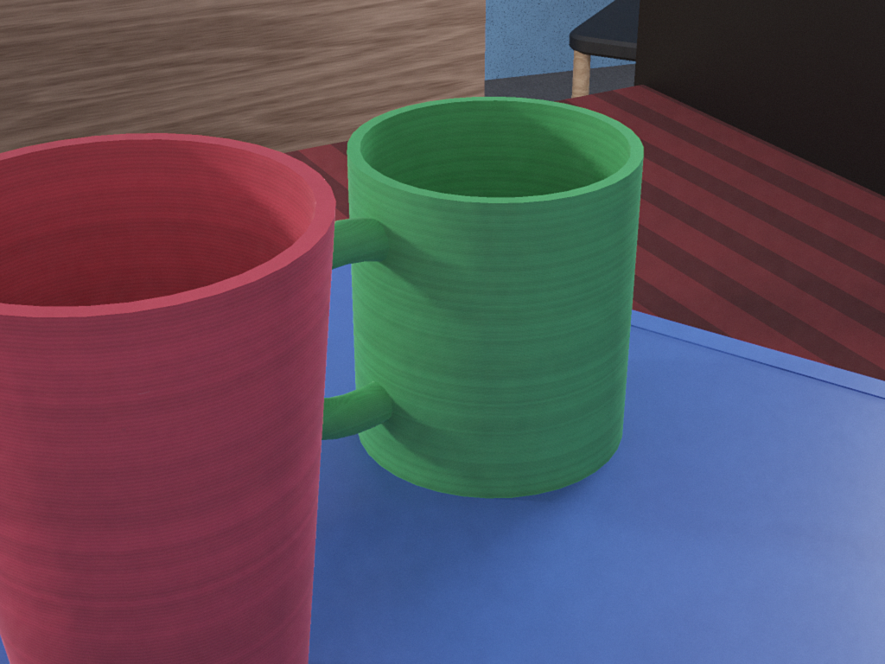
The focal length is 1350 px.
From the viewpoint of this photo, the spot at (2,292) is 9 inches away.
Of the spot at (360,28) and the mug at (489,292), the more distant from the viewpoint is the spot at (360,28).
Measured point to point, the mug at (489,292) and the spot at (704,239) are 22 inches apart.
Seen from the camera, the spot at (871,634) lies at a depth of 11 inches.
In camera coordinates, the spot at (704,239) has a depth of 33 inches.
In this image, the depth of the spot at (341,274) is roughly 17 inches.
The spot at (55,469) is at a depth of 7 inches.
